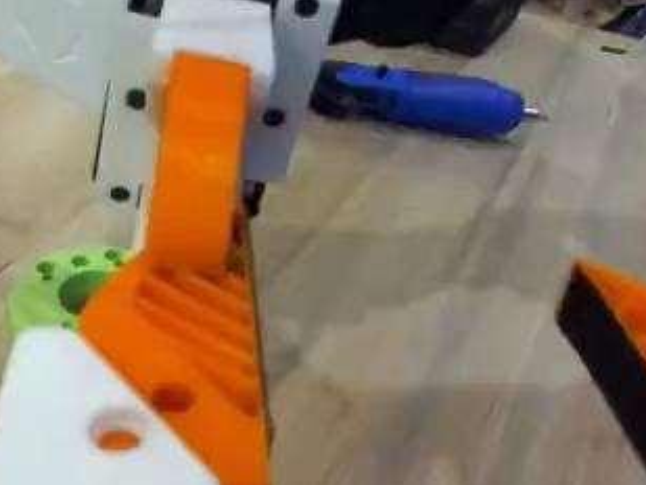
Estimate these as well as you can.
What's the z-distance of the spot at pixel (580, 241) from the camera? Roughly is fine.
548 mm
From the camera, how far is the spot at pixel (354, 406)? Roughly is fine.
387 mm
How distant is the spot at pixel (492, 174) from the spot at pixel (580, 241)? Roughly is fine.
90 mm
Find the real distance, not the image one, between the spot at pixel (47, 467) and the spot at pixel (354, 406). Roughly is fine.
279 mm
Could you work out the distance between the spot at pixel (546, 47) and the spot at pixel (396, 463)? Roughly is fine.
623 mm
